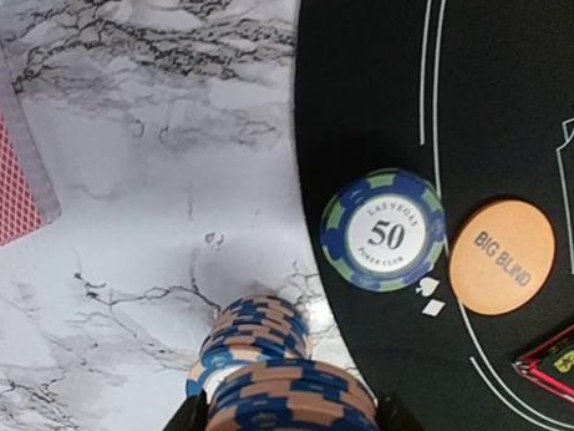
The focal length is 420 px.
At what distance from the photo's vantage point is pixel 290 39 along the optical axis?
0.454ft

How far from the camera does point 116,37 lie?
139 millimetres

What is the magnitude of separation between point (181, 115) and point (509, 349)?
0.173 m

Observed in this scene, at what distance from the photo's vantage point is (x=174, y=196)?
6.09 inches

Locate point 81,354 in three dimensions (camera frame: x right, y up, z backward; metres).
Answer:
(-0.097, -0.067, -0.177)

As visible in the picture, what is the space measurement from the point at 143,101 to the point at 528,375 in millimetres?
204

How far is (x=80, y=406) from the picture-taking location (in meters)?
0.186

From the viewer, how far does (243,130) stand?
0.484 ft

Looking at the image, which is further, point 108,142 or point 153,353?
point 153,353

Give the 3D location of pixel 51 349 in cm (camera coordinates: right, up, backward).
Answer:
(-11.4, -6.6, -17.7)

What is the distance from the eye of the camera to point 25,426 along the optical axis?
194 millimetres

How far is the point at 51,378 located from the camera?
0.182 m

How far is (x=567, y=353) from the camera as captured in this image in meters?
0.162

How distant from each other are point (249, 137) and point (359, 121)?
39 mm

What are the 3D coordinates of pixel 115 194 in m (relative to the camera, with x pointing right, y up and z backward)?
(-0.067, 0.008, -0.155)

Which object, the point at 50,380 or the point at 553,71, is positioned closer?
the point at 553,71

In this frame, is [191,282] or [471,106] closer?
[471,106]

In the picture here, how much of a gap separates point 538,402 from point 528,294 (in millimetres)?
74

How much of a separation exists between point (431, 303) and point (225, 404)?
0.110 metres

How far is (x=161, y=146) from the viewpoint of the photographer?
5.89 inches

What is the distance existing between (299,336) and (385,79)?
0.319 ft
